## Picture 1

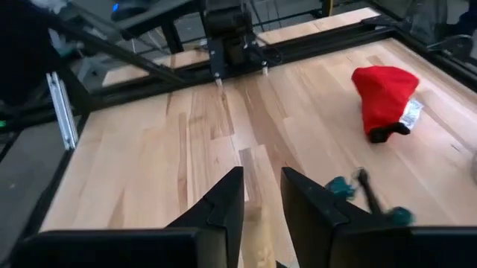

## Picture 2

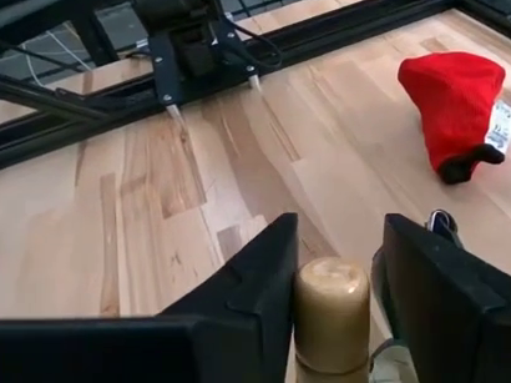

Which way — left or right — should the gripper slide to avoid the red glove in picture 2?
left
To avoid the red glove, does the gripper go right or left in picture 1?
left
